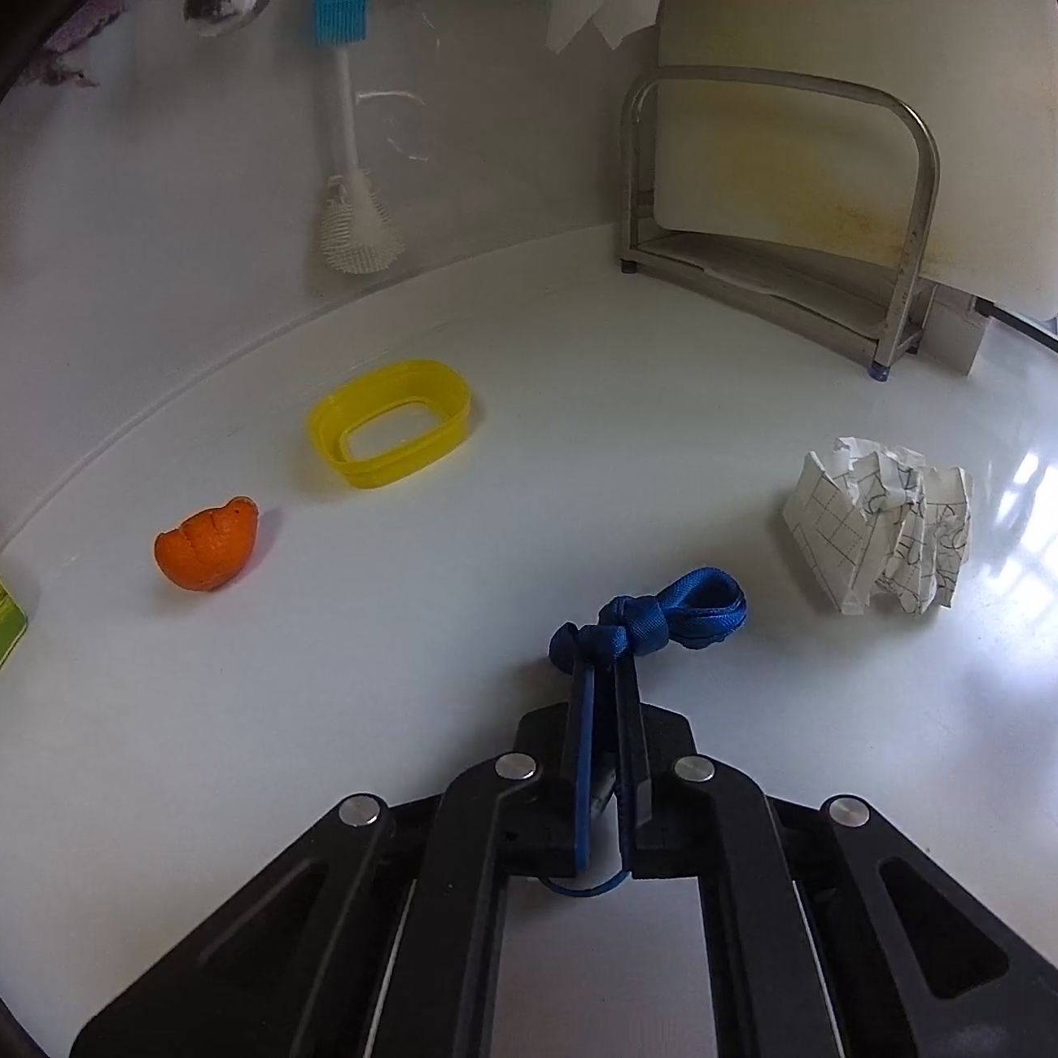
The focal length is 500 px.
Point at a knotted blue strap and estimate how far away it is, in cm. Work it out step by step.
Pixel: (696, 611)
Endpoints: (550, 659), (743, 594)
Size in the image = √((743 − 550)² + (659 − 594)²) = 204 px
Actual size ≈ 5.3 cm
Distance = focal length × actual size ÷ size in the image = 500 × 5.3 ÷ 204 = 13.0 cm
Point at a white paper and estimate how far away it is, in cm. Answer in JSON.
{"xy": [872, 519], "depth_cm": 12.7}
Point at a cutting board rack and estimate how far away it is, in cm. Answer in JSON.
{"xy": [741, 273], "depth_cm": 28.9}
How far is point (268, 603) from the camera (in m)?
0.153
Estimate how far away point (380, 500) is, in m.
0.185
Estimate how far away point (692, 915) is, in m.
0.094
